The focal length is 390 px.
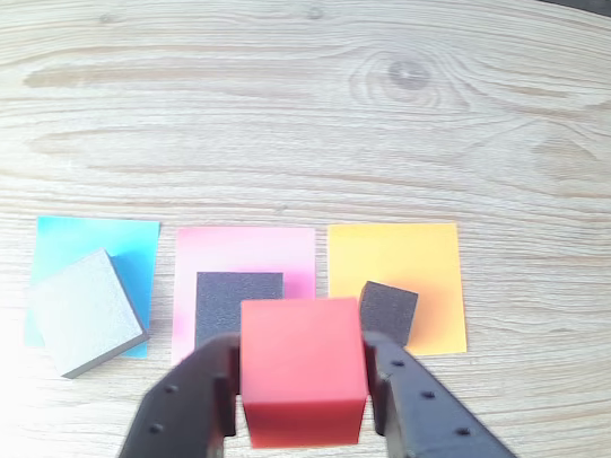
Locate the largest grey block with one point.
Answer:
[87, 310]

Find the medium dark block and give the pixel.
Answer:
(237, 305)

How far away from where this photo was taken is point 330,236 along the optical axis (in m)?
0.385

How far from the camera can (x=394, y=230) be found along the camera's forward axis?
15.24 inches

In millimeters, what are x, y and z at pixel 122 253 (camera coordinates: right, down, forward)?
(-176, 23, 377)

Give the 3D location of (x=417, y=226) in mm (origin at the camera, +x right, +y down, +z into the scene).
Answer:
(111, -3, 389)

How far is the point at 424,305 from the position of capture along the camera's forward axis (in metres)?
0.374

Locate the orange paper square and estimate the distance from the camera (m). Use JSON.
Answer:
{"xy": [398, 266], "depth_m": 0.380}

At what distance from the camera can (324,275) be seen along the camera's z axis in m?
0.376

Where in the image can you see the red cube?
[302, 370]

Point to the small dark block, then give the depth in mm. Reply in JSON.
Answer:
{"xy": [389, 310], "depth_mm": 342}

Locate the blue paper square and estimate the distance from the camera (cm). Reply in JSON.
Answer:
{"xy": [98, 240], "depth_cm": 37.9}

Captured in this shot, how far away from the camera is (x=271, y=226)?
38.8 cm

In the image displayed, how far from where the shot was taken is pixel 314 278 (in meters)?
0.375

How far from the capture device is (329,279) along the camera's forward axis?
37.6 cm

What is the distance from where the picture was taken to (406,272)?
14.93 inches
